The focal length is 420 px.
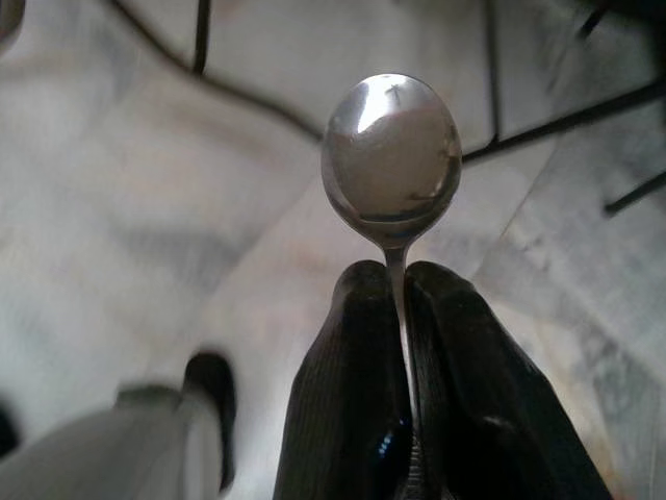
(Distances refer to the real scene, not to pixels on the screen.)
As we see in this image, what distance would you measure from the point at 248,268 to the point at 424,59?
551 mm

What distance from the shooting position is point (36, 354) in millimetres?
567

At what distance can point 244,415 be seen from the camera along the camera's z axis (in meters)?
0.595

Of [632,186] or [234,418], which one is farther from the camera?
[632,186]

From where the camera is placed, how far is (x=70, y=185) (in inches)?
24.31

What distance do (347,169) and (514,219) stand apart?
715mm

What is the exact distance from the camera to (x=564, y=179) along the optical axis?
81.5cm

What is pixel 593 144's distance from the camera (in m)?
0.853

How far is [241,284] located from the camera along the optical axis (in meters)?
0.633

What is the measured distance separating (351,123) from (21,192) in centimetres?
66.3

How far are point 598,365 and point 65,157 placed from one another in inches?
36.51

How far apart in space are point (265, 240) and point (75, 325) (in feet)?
0.950

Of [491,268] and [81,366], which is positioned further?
[491,268]

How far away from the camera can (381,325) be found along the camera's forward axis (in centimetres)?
6.9

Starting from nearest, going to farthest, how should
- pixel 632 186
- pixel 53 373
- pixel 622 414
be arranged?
pixel 53 373 → pixel 622 414 → pixel 632 186

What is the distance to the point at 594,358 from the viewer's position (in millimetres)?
717

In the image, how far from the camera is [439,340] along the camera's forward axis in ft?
0.224

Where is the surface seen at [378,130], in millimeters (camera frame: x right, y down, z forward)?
(14, -31, 119)

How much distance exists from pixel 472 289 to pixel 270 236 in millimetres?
588

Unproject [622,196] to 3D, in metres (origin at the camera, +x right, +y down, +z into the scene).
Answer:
(0.589, -0.090, 0.836)

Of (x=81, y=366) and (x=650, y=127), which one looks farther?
(x=650, y=127)

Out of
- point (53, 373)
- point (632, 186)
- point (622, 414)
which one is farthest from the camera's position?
point (632, 186)

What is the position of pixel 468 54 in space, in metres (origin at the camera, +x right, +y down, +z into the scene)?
(0.282, -0.379, 0.848)
